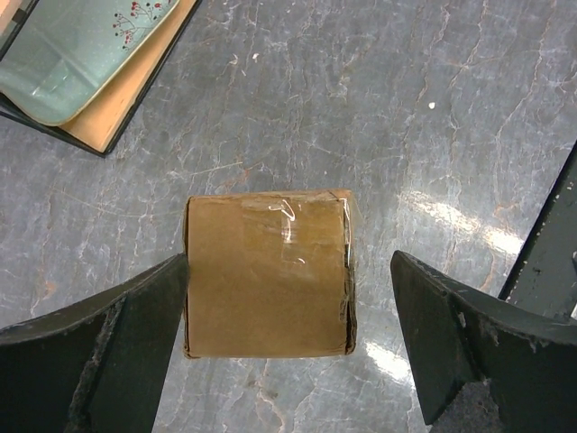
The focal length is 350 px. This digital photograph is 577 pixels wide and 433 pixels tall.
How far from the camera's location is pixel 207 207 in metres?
0.15

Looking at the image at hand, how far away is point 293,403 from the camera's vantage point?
0.37m

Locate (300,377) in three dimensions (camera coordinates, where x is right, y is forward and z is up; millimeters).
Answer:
(7, 371, -168)

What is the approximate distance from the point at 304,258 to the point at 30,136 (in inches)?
16.79

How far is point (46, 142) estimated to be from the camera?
41.0cm

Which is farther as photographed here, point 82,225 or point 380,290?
point 82,225

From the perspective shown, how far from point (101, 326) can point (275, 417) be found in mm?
341

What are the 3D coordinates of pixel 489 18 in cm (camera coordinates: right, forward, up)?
(21.5, 38.4, 21.9)

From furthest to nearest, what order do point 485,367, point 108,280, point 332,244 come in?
point 108,280 → point 332,244 → point 485,367

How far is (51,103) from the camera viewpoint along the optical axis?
0.38 metres

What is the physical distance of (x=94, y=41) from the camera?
0.39m

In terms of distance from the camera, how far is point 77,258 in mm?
398

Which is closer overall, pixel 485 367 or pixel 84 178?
pixel 485 367

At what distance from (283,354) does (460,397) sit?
0.08m

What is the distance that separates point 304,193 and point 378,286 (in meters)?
0.25

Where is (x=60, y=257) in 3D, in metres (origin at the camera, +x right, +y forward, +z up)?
(-0.266, 0.399, -0.045)

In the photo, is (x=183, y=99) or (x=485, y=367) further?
(x=183, y=99)

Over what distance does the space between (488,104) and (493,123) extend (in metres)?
0.02

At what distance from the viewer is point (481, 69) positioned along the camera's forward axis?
1.249 feet

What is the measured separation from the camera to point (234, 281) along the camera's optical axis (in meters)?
0.15

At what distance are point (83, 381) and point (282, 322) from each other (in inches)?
3.22

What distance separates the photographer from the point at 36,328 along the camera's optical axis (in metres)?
0.07

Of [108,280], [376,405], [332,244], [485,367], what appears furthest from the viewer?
[108,280]
